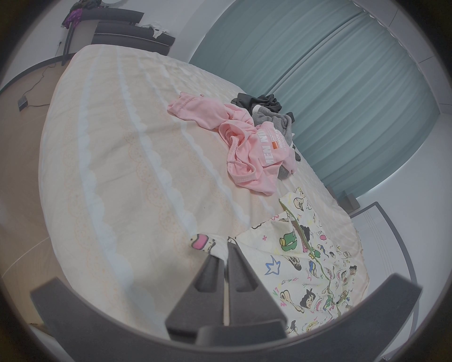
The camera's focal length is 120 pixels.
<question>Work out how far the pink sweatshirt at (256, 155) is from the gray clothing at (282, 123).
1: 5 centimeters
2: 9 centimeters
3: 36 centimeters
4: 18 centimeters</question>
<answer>4: 18 centimeters</answer>
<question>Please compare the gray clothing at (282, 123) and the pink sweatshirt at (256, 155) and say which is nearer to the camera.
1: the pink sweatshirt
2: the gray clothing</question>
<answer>1: the pink sweatshirt</answer>
